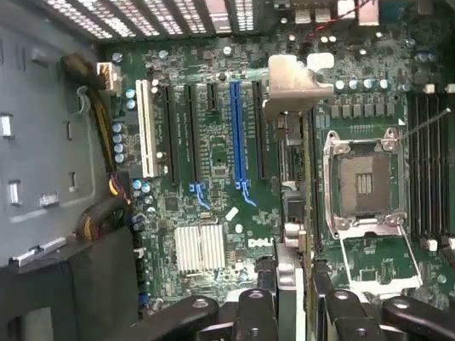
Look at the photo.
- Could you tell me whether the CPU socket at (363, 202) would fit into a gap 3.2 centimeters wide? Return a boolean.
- false
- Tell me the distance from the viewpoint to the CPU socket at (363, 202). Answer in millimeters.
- That's 315 millimeters.
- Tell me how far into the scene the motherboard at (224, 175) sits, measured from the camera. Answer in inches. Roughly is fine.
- Looks like 12 inches.
